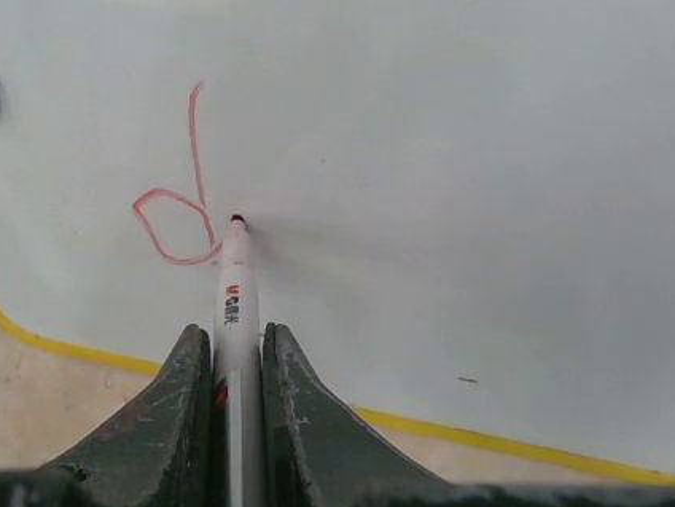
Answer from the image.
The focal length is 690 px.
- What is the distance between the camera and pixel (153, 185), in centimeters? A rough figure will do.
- Around 20 centimetres.
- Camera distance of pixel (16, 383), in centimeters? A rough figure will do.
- The depth is 27 centimetres.
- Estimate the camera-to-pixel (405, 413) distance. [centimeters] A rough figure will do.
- It's roughly 24 centimetres from the lens.
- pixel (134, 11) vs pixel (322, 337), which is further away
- Pixel (322, 337), I'd say.
